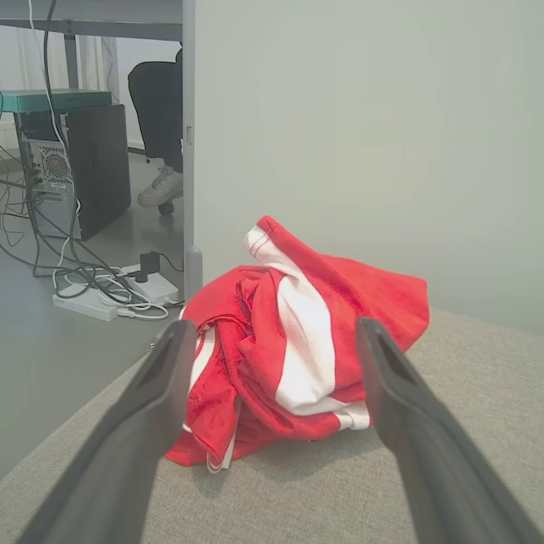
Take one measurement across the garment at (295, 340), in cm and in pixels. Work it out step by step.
True size ~ 15.0 cm
Edge pixels: (250, 452), (330, 256)
Apparent size = sqrt((330 - 250)**2 + (452 - 256)**2) = 212 px
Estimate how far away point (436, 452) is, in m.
0.067
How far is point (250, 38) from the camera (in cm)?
70.8
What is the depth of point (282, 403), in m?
0.242
